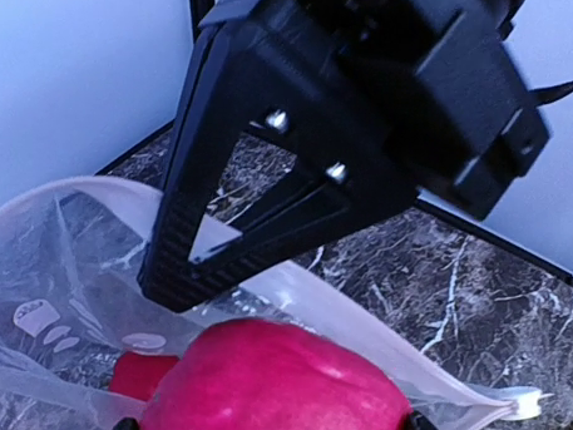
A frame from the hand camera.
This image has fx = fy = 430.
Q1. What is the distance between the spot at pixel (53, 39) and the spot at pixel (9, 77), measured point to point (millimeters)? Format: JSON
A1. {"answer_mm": 73}

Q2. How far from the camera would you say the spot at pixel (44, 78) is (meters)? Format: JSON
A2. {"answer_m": 0.464}

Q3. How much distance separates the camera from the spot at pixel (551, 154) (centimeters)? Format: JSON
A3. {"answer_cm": 46.8}

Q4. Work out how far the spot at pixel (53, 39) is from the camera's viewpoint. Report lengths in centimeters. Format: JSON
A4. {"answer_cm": 44.9}

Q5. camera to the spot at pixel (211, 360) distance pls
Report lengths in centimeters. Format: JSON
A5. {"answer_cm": 8.9}

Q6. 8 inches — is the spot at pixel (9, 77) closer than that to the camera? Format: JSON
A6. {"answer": false}

